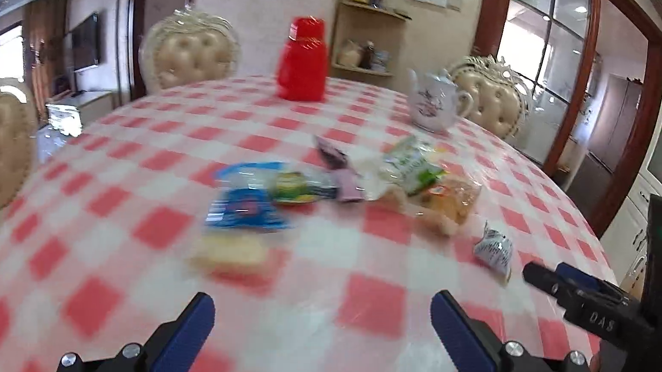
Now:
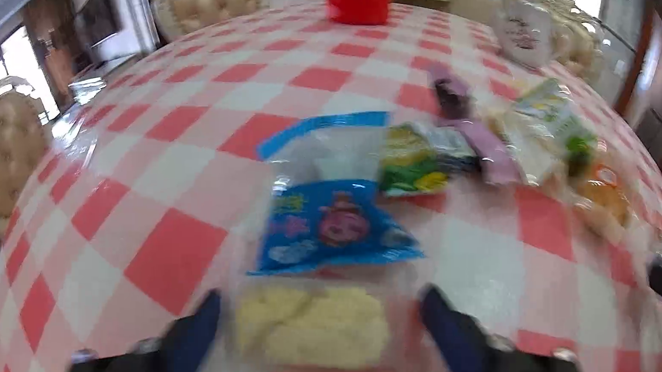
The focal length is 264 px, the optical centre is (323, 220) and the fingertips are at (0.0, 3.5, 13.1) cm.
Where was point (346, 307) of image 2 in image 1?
[245, 244]
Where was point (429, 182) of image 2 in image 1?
[304, 198]
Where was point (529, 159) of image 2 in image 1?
[372, 186]
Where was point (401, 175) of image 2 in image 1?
[286, 193]
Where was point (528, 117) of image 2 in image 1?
[388, 164]
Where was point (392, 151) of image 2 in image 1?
[284, 183]
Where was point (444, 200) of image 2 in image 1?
[314, 208]
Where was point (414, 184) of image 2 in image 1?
[294, 198]
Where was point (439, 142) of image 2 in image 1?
[316, 180]
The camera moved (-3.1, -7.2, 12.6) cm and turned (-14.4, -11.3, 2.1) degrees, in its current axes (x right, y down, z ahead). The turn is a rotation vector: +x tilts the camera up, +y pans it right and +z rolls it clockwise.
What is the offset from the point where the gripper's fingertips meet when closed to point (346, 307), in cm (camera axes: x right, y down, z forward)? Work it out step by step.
In image 1: (245, 244)
Lens distortion: small
Corrected for the turn = (245, 244) rotated by (14.4, 11.3, -2.1) degrees = (299, 179)
Parallax in y = 179 - 307 = -128 px
Pixels from centre = 179 - 220 = -41 px
Depth = (focal length · move down - pixels from centre · move ahead) / parallax = (264 · (-7.2) - (-41) · 12.6) / (-128) = (-1900.8 - (-516.6)) / (-128) = -1384.2 / (-128) = 10.8 cm
Right of the camera ≈ 1.0 cm
Down from the camera ≈ 3.7 cm
From the fingertips = (right, down, depth) - fingertips = (1.0, 3.7, 10.8) - (0.0, 3.5, 13.1) = (1.0, 0.2, -2.3) cm
Would closing now pinch that exact spot? yes
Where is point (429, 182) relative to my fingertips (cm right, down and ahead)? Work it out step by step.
In image 1: (304, 198)
Lens distortion: too large to triangulate
Estimated depth ≈ 14.3 cm
Right of the camera ≈ 6.1 cm
Down from the camera ≈ -2.2 cm
From the fingertips = (right, down, depth) - fingertips = (6.1, -2.2, 14.3) - (0.0, 3.5, 13.1) = (6.1, -5.7, 1.2) cm
Would closing now pinch that exact spot? no
